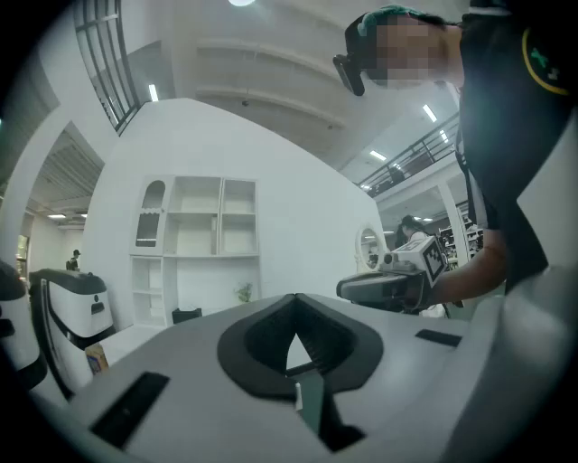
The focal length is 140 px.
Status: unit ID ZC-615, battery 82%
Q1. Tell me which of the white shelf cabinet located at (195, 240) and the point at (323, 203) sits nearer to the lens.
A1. The white shelf cabinet located at (195, 240)

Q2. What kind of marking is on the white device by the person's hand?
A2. A black-and-white square pattern

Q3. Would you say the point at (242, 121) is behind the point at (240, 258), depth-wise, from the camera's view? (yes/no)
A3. Yes

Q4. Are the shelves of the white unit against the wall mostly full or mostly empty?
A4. They are mostly empty.

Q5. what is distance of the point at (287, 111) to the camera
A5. 427 cm

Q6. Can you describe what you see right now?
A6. A person wearing a head-mounted device leans in from the right holding a gripper-like device, in a bright white room with a shelf unit against the wall.

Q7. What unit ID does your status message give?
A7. ZC-615

